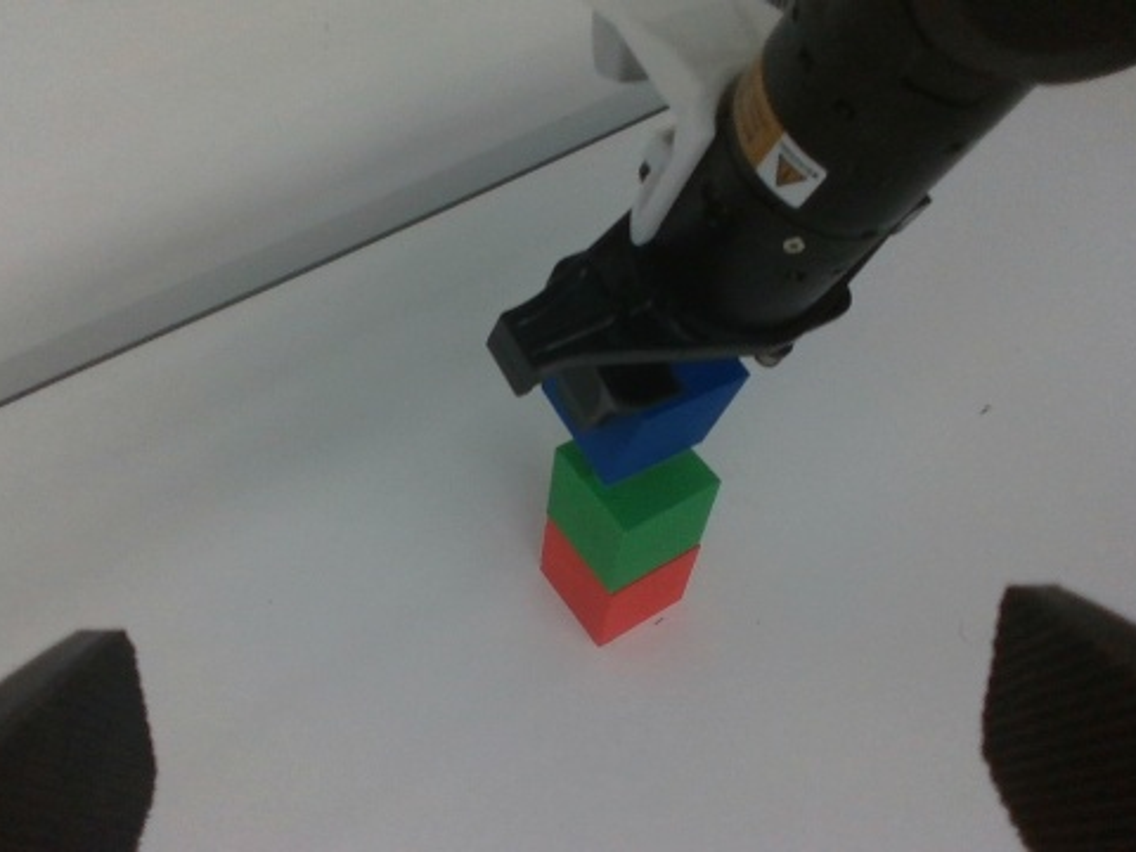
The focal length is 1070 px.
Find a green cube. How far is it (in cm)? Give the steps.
Position in the image: (630, 524)
Opposite edges: (549, 514), (703, 523)
Size in the image = √((703 − 549)² + (523 − 514)²) = 154 px
Actual size ≈ 6.6 cm
Depth = focal length × actual size / size in the image = 1070 × 6.6 / 154 = 45.9 cm
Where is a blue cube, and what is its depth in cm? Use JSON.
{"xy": [647, 436], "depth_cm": 39.1}
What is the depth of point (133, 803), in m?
0.116
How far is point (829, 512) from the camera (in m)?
0.557
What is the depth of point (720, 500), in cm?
55.7
